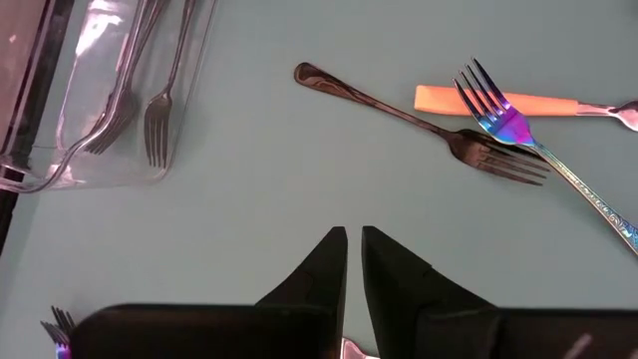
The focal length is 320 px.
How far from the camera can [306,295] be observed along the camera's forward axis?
0.201 ft

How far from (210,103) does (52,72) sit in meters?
0.20

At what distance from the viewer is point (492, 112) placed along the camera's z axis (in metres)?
0.23

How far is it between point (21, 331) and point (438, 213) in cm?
43.4

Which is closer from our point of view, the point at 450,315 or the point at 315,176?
the point at 450,315

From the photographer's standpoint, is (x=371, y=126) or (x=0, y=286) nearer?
(x=371, y=126)

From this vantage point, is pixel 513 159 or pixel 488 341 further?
pixel 513 159

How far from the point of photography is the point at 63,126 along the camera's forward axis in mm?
339

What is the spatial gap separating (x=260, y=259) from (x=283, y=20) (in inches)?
8.44

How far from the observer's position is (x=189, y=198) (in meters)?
0.30

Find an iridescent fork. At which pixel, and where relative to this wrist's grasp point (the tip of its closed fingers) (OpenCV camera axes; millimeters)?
(539, 150), offset (142, -42, 113)

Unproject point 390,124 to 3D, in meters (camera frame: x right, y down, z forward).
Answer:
(0.055, -0.048, 0.262)

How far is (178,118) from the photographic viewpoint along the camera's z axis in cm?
30.9

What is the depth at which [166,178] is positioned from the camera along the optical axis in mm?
308

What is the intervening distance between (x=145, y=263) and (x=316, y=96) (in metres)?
0.23

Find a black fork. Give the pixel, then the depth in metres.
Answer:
(419,126), 0.255 metres

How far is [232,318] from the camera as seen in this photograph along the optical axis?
35mm

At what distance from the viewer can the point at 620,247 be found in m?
0.22

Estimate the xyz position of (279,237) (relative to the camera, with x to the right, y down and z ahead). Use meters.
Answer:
(-0.037, 0.047, 0.279)
